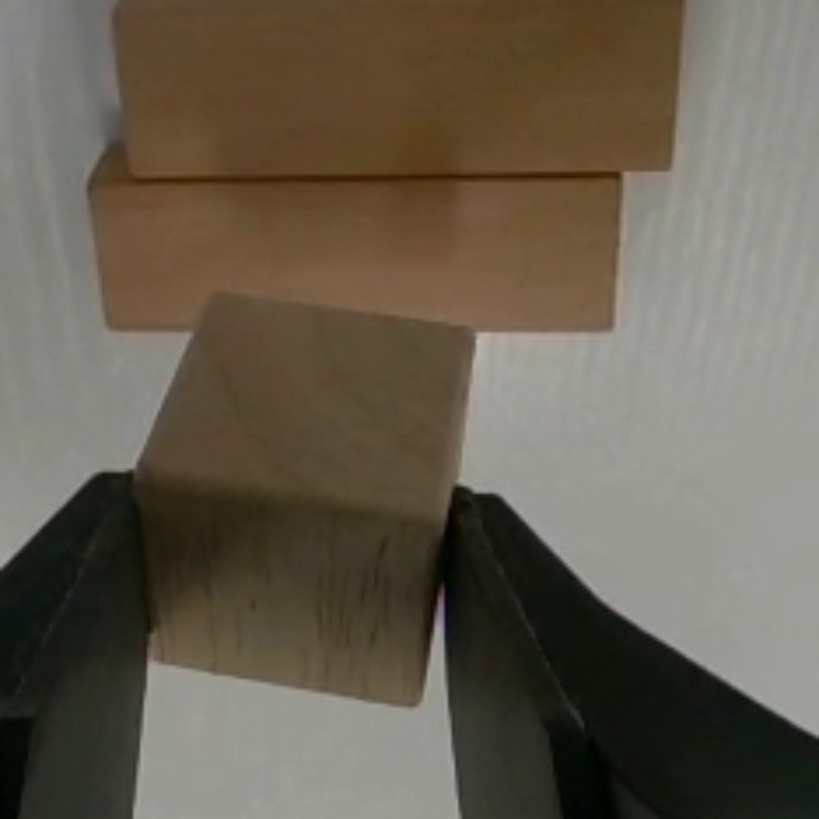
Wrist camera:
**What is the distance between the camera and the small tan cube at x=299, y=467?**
137 mm

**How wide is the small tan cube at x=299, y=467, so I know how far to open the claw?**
30 mm

